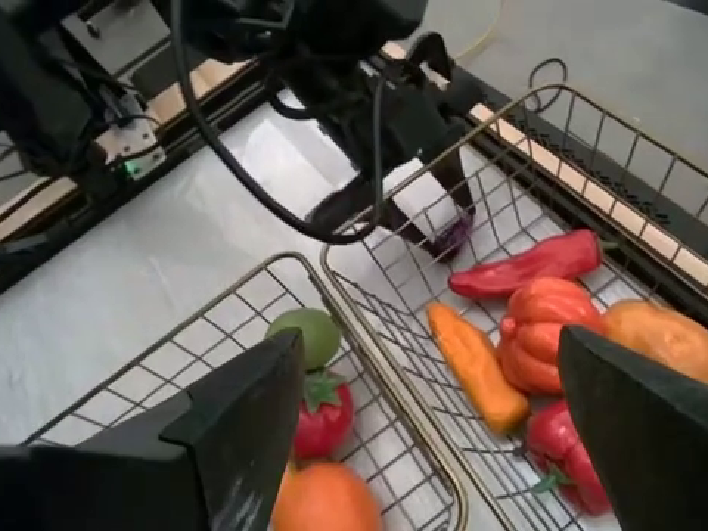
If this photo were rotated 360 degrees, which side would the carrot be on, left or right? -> right
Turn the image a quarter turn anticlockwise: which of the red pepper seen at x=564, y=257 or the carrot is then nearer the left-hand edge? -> the red pepper
